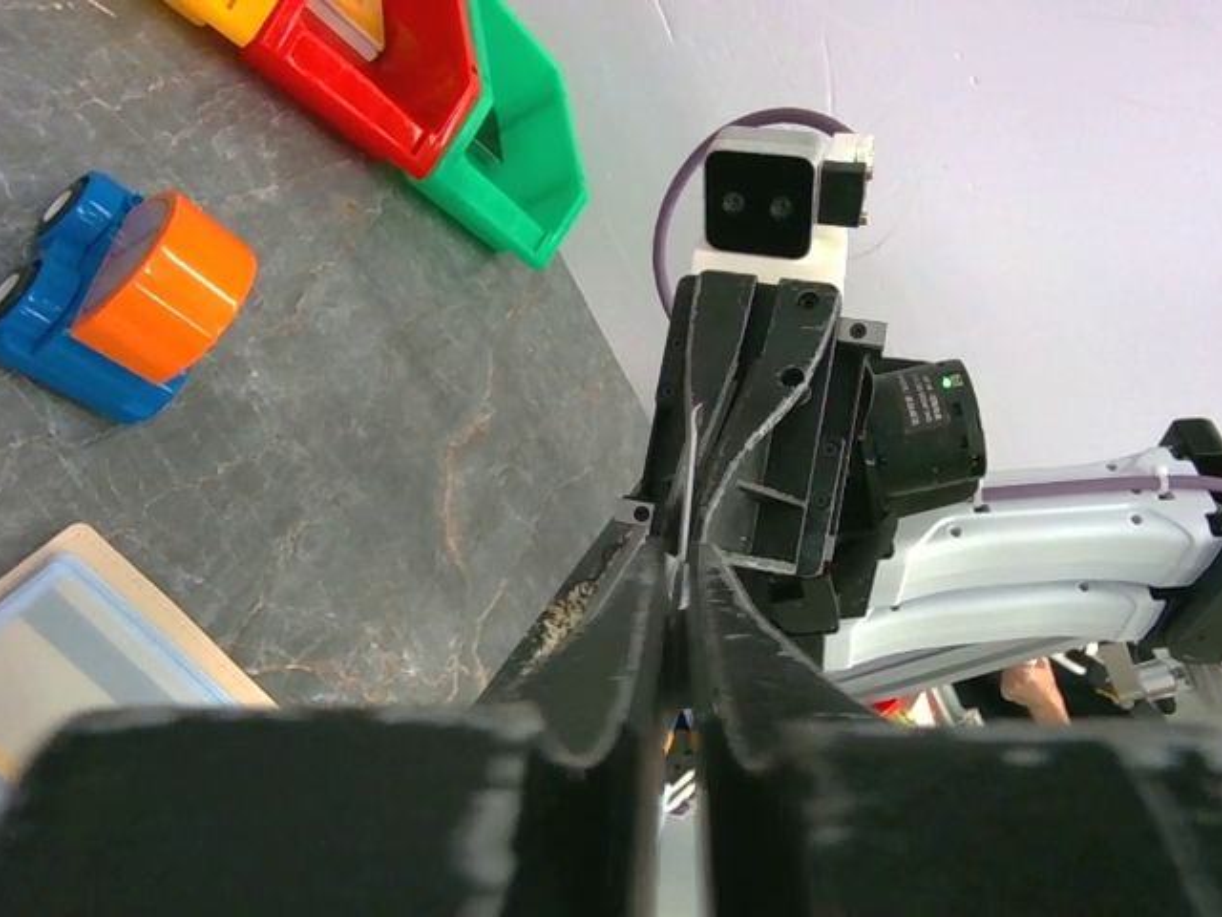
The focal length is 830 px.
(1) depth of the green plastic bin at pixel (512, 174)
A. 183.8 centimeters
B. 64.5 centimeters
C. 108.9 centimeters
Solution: B
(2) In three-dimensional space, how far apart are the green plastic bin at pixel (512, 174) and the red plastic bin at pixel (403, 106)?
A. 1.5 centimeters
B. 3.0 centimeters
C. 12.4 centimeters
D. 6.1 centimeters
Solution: C
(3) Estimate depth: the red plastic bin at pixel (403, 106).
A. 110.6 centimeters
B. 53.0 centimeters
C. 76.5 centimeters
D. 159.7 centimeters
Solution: B
